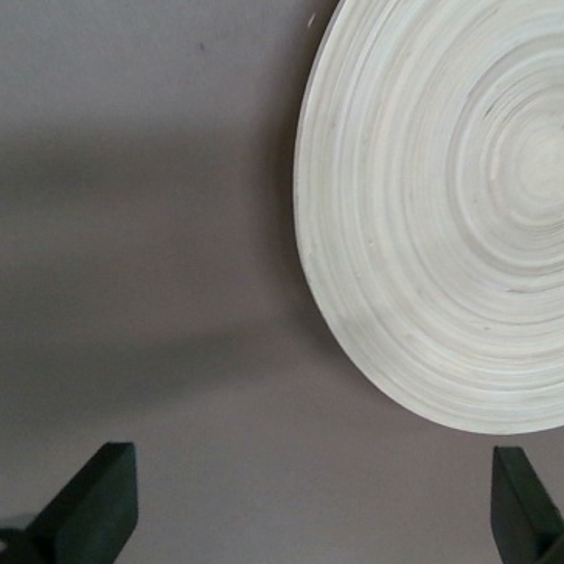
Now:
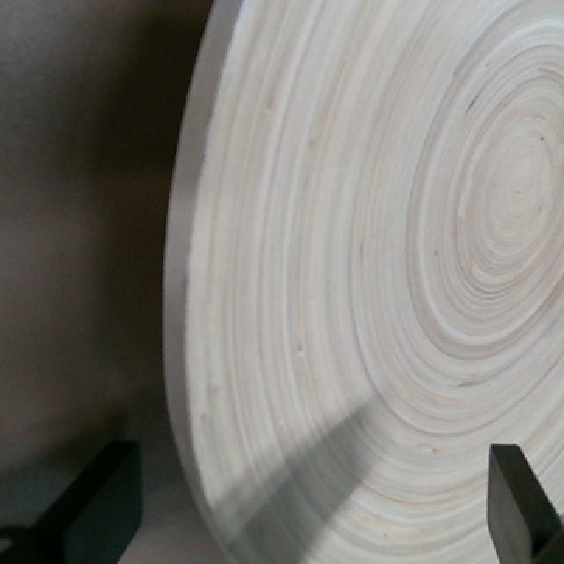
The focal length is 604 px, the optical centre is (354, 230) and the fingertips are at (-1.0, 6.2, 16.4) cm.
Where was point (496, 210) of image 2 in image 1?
[527, 176]
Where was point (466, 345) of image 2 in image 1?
[512, 265]
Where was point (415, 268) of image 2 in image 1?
[458, 209]
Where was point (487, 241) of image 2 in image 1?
[521, 196]
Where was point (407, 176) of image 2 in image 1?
[442, 155]
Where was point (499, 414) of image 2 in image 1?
[550, 318]
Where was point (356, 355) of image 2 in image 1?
[414, 254]
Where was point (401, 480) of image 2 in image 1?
[456, 338]
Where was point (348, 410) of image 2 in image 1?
[409, 284]
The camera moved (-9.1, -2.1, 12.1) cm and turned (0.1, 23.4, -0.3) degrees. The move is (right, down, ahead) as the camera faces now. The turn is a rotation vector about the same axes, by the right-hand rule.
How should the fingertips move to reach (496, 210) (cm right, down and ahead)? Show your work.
In image 1: (527, 176)
Lens distortion: small
With the camera's turn undone = (527, 176) rotated by (-0.1, -23.4, 0.3) degrees = (276, 179)
Parallax in x = 276 - 496 = -220 px
Pixels from centre = 276 - 354 = -78 px
Depth = (focal length * move right - pixels from centre * move ahead) / parallax = (604 * (-9.1) - (-78) * 12.1) / (-220) = (-5496.4 - (-943.8)) / (-220) = -4552.6 / (-220) = 20.7 cm
Right of the camera = (x - centre x) * depth / focal length = (496 - 354) * 20.7 / 604 = 4.9 cm
Down from the camera = (y - centre y) * depth / focal length = (210 - 230) * 20.7 / 604 = -0.7 cm
From the fingertips = (right, down, depth) - fingertips = (4.9, -0.7, 20.7) - (-1.0, 6.2, 16.4) = (5.9, -6.9, 4.3) cm
Between the fingers? no
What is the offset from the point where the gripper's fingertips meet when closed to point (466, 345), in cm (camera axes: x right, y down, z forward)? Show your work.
In image 1: (512, 265)
Lens distortion: small
With the camera's turn undone = (512, 265) rotated by (-0.1, -23.4, 0.3) degrees = (261, 265)
Parallax in x = 261 - 466 = -205 px
Pixels from centre = 261 - 354 = -93 px
Depth = (focal length * move right - pixels from centre * move ahead) / parallax = (604 * (-9.1) - (-93) * 12.1) / (-205) = (-5496.4 - (-1125.3)) / (-205) = -4371.1 / (-205) = 21.3 cm
Right of the camera = (x - centre x) * depth / focal length = (466 - 354) * 21.3 / 604 = 3.9 cm
Down from the camera = (y - centre y) * depth / focal length = (345 - 230) * 21.3 / 604 = 4.1 cm
From the fingertips = (right, down, depth) - fingertips = (3.9, 4.1, 21.3) - (-1.0, 6.2, 16.4) = (4.9, -2.1, 4.9) cm
Between the fingers? no
